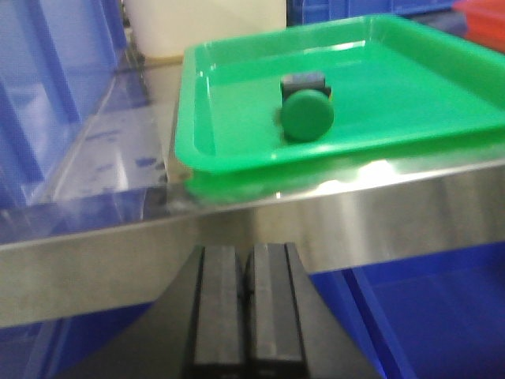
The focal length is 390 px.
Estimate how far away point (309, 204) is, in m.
0.193
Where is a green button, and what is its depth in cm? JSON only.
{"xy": [308, 114], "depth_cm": 27.6}
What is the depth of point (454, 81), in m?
0.346
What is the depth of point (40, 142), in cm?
28.6
